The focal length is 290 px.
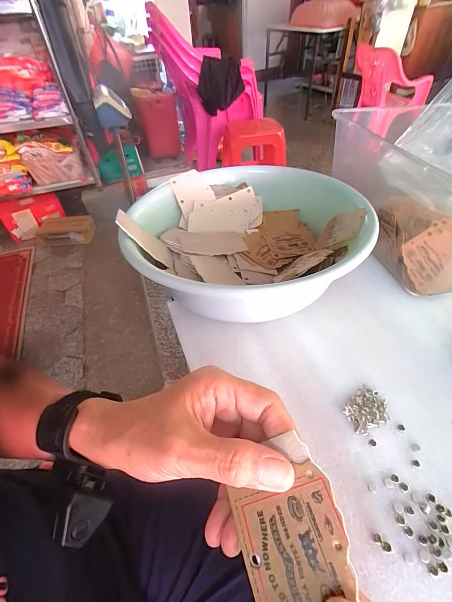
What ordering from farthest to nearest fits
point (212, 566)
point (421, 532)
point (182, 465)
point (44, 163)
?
1. point (44, 163)
2. point (212, 566)
3. point (421, 532)
4. point (182, 465)

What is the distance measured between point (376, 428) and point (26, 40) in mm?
2586

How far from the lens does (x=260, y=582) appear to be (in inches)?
5.66

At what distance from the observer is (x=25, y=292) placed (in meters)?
1.584

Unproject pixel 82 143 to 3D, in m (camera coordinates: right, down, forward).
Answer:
(-0.839, -0.924, 1.720)

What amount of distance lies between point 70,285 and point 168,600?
59.76 inches

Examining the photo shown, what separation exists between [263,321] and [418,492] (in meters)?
0.202

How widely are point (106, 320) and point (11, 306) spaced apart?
0.530m

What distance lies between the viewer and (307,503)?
14.9 cm

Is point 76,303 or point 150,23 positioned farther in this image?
point 150,23

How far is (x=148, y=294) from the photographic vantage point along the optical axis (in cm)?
149.5

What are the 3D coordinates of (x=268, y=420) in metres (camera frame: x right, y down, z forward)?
(0.025, 0.070, 0.172)

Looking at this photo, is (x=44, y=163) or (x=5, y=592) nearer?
(x=5, y=592)

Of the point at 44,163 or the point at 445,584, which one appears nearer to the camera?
the point at 445,584

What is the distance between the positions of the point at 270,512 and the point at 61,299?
1.591m

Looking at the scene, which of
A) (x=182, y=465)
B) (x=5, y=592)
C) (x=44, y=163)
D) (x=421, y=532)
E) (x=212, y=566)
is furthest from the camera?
(x=44, y=163)

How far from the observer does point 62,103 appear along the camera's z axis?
150.6 centimetres

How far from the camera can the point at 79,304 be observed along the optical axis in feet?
4.841

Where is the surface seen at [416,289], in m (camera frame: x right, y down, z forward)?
(0.243, -0.014, 0.373)

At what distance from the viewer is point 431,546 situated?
8.32 inches

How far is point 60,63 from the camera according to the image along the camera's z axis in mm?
1420

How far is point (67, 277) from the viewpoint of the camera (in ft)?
5.271

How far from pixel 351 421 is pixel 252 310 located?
0.462 feet
